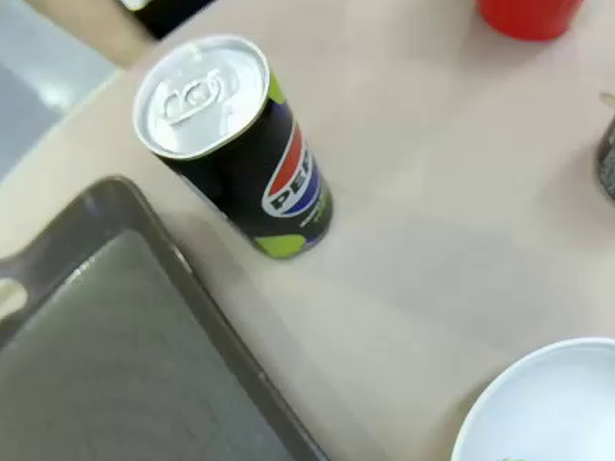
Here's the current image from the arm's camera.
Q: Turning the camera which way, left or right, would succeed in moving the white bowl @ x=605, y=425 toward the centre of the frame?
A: Right.
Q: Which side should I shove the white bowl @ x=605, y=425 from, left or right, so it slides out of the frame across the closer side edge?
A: Left.
